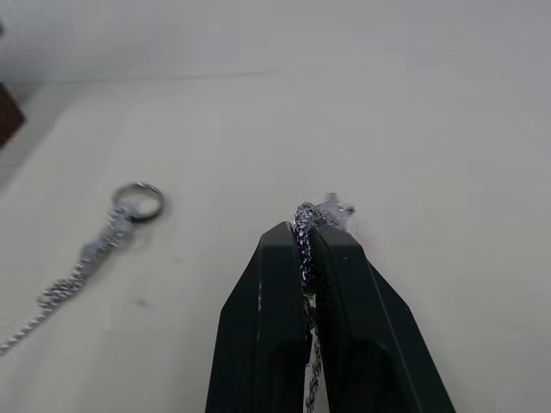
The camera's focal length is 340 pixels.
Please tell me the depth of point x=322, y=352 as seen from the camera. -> Roughly 7.4 cm.
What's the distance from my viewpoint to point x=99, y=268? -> Roughly 13.5 cm.
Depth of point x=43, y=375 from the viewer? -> Roughly 10.9 cm.
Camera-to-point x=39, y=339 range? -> Roughly 11.7 cm.
